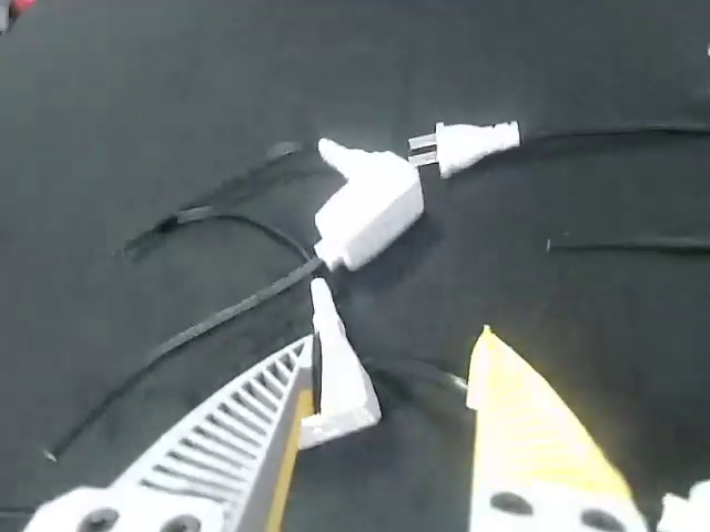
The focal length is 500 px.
Roughly how far is the spot at <649, 169> from the spot at <690, 265> in the actual scene? Round it. Tell me briefly. Around 0.05 metres, point to point.
For the spot at <549, 71> and the spot at <176, 232>, which is farther from the camera? Answer in a sentence. The spot at <176, 232> is further away.
So how far away from us is the spot at <690, 265> in this picture? Round it. Tell me briefly. 0.20 metres.
dist the spot at <537, 177> to the spot at <450, 462>? Round it. Tell me briefly. Best guess: 0.14 metres.
Calculate the distance from the spot at <176, 232> to the spot at <549, 71>. Round it. Tell me briefly. Roughly 0.23 metres.
Find the depth of the spot at <537, 177>. Round it. Tell me briefly. Looks like 0.24 metres.
what is distance of the spot at <649, 169> to the camera
Round it. Tell me briefly. 0.22 metres, roughly.
